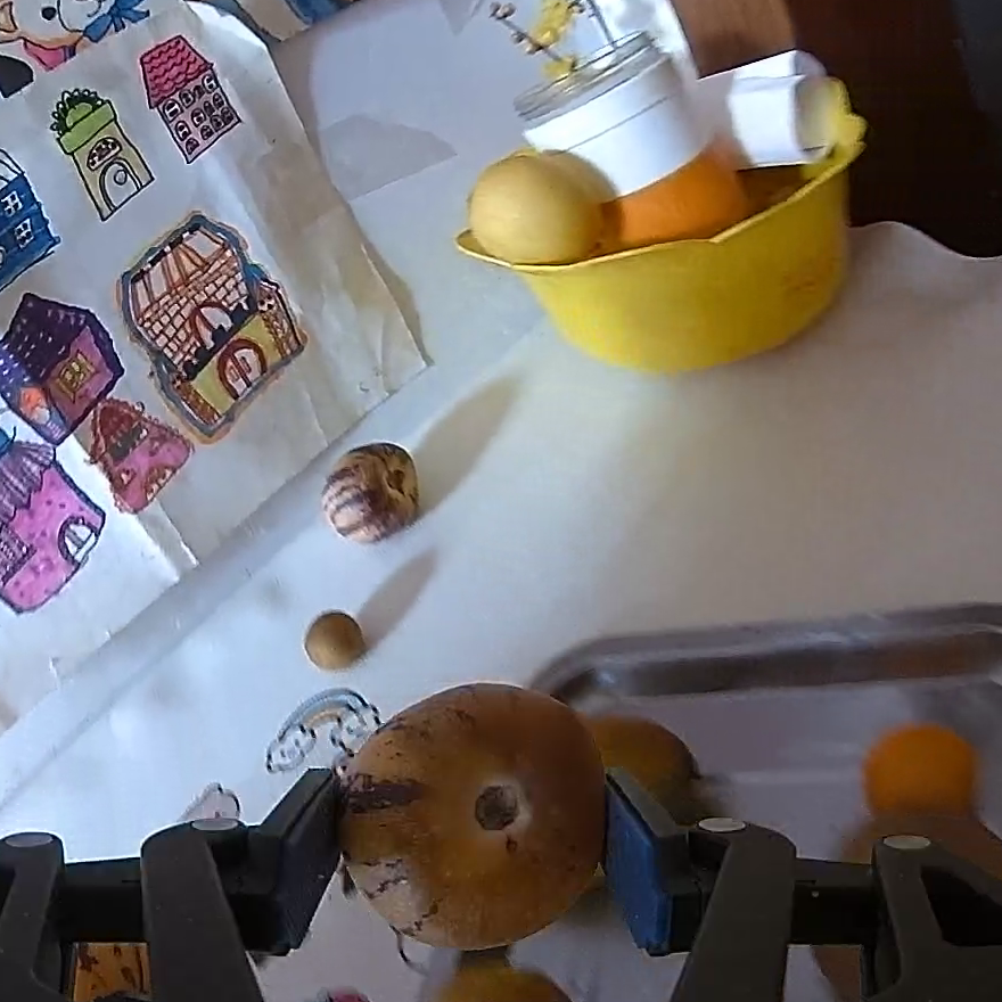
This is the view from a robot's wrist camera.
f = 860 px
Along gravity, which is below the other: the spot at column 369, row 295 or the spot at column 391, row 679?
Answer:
The spot at column 391, row 679.
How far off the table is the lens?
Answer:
Approximately 25.3 cm.
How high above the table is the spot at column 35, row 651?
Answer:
Approximately 6.2 cm.
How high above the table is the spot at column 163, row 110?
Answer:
Approximately 23.3 cm.
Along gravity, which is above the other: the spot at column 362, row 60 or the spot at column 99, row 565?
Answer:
The spot at column 362, row 60.
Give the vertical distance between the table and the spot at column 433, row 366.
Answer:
Approximately 2.0 cm.
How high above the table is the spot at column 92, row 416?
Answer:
Approximately 13.3 cm.
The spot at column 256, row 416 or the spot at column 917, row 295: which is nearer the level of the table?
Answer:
The spot at column 917, row 295.
